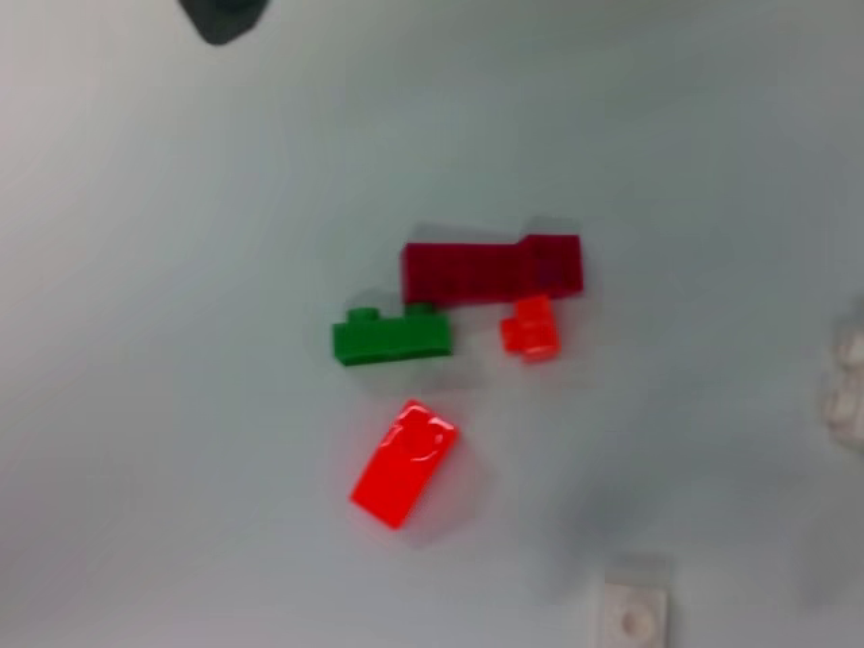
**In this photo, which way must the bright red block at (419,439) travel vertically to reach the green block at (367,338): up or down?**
up

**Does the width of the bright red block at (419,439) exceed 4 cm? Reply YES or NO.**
NO

